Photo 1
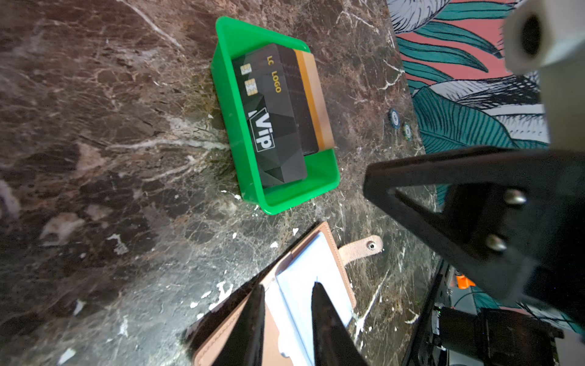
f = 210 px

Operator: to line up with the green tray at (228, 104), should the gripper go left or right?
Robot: left
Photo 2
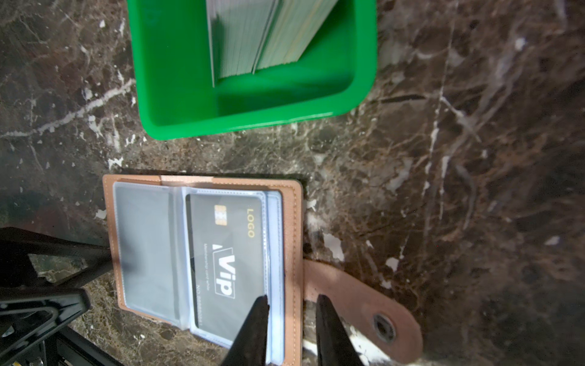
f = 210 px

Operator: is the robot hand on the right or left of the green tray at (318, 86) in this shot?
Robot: left
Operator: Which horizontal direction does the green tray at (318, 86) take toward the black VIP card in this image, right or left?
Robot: left
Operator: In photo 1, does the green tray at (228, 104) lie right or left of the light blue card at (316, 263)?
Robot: left
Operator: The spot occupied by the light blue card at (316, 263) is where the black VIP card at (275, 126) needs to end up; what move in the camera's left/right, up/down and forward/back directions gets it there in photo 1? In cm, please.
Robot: 3.9 centimetres right; 11.7 centimetres down; 4.6 centimetres forward
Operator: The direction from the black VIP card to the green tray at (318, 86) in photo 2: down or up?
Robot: up
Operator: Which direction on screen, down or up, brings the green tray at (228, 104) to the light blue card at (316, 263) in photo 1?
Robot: down
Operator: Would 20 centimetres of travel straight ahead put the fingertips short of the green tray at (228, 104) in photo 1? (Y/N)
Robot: N
